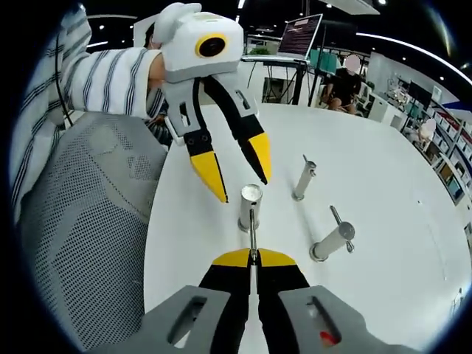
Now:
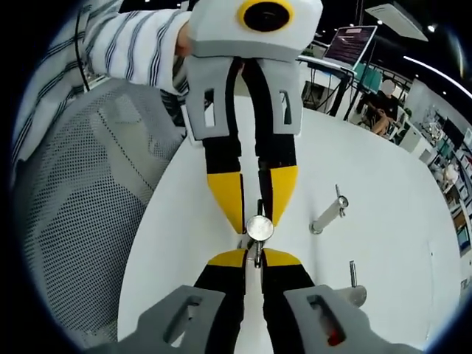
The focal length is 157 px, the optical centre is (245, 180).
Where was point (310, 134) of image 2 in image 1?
[276, 124]
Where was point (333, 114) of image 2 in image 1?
[296, 103]
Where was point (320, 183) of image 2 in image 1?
[293, 161]
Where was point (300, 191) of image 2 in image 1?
[277, 171]
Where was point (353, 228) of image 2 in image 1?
[331, 190]
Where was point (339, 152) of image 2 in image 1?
[305, 133]
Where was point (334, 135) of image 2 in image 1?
[298, 120]
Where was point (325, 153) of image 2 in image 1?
[292, 137]
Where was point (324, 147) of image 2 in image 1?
[290, 132]
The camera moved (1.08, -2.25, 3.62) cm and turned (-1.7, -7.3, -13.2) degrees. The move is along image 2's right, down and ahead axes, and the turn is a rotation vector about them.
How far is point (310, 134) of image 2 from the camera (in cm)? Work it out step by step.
Same point in image 1: (276, 124)
Lens distortion: too large to triangulate
Depth by eye ≈ 32.3 cm
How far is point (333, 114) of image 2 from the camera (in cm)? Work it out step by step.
Same point in image 1: (296, 103)
Lens distortion: too large to triangulate
Depth by eye ≈ 66.1 cm
